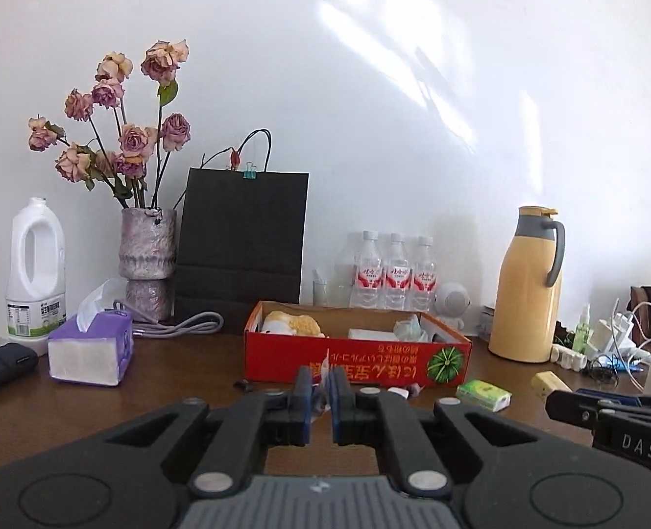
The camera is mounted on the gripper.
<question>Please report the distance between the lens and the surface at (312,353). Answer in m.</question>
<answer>Roughly 0.484 m.</answer>
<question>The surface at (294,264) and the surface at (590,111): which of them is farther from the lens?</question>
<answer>I'd go with the surface at (590,111).</answer>
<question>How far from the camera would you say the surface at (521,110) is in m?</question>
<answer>The surface at (521,110) sits about 0.835 m away.</answer>
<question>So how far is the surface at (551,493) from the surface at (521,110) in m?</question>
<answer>Approximately 1.042 m.</answer>
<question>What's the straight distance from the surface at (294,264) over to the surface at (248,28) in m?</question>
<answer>The distance is about 0.627 m.</answer>
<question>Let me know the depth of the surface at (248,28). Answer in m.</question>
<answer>Close to 0.782 m.</answer>
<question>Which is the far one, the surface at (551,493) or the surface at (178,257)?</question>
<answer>The surface at (178,257), it's more distant.</answer>
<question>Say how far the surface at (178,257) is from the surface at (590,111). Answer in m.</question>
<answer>Estimated: 1.222 m.</answer>
